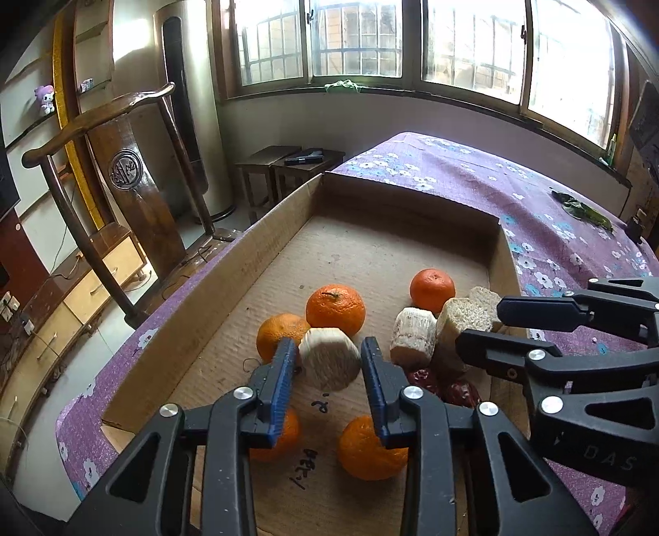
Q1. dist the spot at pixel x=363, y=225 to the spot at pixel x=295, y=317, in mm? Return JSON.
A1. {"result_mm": 147}

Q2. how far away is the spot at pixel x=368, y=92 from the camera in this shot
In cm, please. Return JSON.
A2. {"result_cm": 105.7}

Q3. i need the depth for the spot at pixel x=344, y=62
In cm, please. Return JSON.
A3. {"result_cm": 115.1}

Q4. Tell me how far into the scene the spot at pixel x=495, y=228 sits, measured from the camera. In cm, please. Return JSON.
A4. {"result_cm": 21.8}

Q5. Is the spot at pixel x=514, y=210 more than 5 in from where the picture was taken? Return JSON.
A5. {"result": true}

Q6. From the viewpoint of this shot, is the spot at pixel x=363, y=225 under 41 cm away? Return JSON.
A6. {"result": true}

